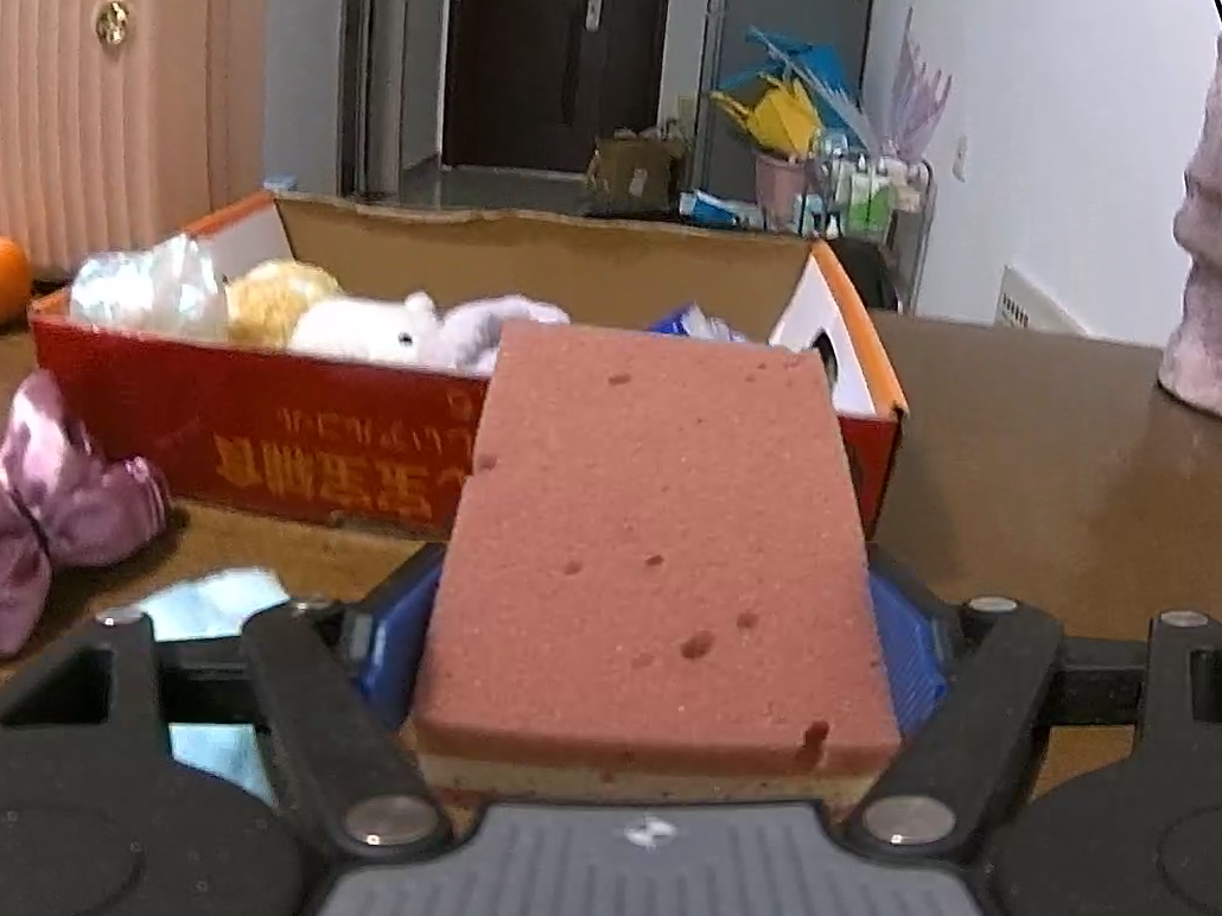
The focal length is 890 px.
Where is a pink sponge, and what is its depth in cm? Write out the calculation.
Pixel: (653, 553)
Endpoints: (443, 558), (866, 567)
Apparent span = sqrt((866 - 443)^2 + (567 - 558)^2) = 423 px
True span ≈ 6.3 cm
Depth = focal length * true span / apparent span = 890 * 6.3 / 423 = 13.3 cm
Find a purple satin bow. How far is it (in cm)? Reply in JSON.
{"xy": [14, 511], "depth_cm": 22.0}
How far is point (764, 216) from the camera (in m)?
2.823
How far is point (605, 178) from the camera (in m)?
4.228
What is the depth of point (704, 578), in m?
0.125
